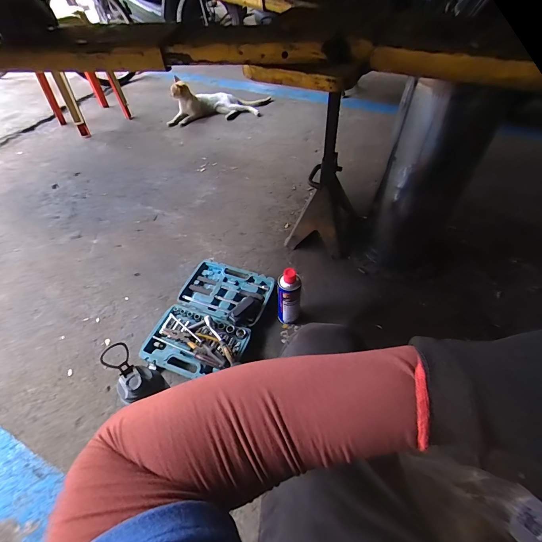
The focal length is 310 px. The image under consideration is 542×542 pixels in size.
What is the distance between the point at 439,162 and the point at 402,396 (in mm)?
811

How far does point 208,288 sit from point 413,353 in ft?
2.841

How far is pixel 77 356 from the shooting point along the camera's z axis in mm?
899

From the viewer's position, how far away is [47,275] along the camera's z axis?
1.092 metres

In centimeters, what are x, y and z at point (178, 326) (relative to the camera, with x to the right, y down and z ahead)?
(-26.6, 15.9, 90.3)

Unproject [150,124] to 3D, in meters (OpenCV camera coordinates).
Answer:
(-0.660, -0.804, 1.731)

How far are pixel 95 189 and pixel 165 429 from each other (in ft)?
4.824

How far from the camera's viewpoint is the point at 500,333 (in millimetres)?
891

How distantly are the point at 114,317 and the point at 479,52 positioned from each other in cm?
111.8

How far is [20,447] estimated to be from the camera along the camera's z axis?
757 mm

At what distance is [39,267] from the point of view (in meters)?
1.121

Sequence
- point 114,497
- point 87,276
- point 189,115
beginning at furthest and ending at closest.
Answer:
point 189,115
point 87,276
point 114,497

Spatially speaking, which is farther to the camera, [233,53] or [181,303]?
[181,303]

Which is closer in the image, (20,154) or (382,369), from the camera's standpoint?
(382,369)

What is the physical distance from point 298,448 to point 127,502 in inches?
3.68

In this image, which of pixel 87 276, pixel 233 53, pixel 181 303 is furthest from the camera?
pixel 87 276

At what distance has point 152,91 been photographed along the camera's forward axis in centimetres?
192.0

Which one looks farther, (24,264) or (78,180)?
(78,180)

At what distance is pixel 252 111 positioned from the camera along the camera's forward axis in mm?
1736

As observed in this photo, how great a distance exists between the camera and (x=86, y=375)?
86.6 centimetres

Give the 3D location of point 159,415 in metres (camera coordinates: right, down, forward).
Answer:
(-0.070, 0.091, 0.197)

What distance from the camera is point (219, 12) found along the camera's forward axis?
2289 millimetres

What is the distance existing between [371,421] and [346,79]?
663 millimetres
